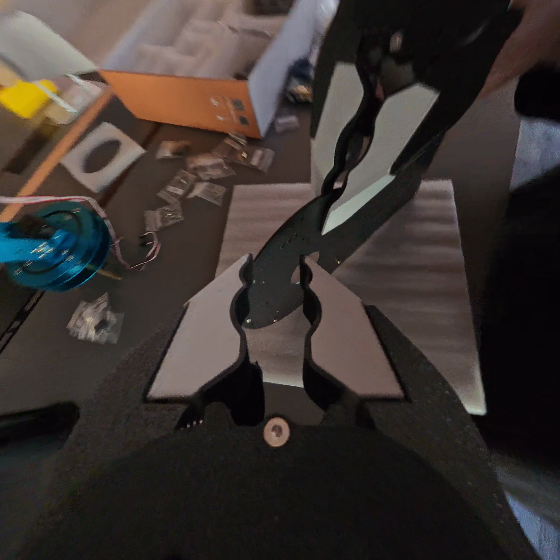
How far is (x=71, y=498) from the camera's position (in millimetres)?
45

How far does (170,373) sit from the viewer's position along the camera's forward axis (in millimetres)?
68

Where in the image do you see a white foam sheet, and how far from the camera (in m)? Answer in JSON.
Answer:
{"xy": [394, 272], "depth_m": 0.290}

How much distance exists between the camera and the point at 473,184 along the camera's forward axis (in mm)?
315

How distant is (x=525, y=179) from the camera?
133.9 cm

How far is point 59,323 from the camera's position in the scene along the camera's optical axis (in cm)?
34.4

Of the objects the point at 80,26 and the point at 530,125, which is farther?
the point at 530,125

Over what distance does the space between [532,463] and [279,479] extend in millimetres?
289

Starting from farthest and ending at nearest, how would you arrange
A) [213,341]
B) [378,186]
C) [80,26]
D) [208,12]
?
[80,26], [208,12], [378,186], [213,341]

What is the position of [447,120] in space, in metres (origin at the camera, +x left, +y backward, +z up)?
(-0.085, -0.120, 0.081)

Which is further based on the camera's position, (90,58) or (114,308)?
(90,58)

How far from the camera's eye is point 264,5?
43.5cm

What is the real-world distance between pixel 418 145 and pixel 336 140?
0.049 m

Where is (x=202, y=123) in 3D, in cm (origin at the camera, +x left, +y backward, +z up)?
(13.8, -41.7, 27.7)

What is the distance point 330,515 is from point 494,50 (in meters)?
0.179

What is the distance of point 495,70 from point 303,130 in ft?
0.972

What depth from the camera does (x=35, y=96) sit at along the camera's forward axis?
3.262ft

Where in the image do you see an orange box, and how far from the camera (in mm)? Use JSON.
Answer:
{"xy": [181, 100], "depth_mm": 388}

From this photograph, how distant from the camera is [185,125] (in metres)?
0.438

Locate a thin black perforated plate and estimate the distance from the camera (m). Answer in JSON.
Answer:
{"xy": [278, 290], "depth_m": 0.213}
